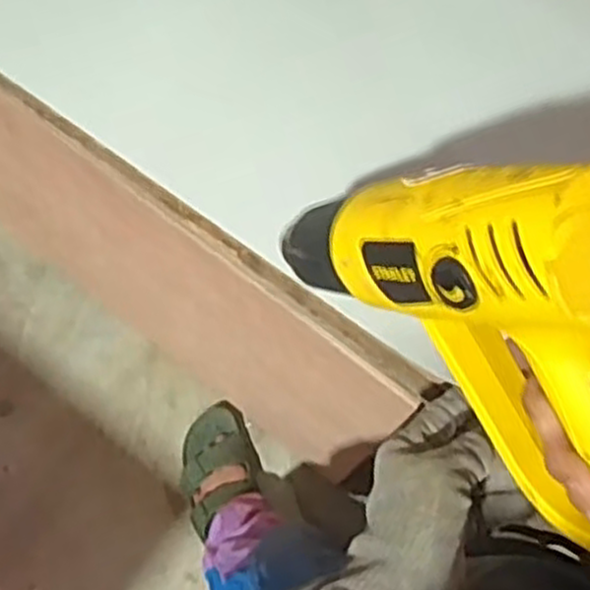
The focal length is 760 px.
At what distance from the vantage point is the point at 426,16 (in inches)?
25.88

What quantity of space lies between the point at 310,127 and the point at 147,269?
45.0cm

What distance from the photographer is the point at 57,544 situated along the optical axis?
1.372 metres

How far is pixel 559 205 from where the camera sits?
297 mm

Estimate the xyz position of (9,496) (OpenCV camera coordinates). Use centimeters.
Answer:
(-47.7, 32.6, 137.3)

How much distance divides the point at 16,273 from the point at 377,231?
1.155 metres

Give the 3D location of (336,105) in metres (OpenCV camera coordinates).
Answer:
(0.040, -0.182, 0.703)

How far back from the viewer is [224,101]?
71.2cm

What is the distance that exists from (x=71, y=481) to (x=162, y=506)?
0.530 ft

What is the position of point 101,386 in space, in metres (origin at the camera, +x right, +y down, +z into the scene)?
(-0.333, 0.149, 1.379)

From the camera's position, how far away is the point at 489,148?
1.923ft

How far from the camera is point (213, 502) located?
4.200 ft

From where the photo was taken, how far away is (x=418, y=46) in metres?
0.669

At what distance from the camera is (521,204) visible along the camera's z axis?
0.311 metres

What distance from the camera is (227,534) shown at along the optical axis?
1192 mm

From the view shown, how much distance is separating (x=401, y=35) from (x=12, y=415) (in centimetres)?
103.5
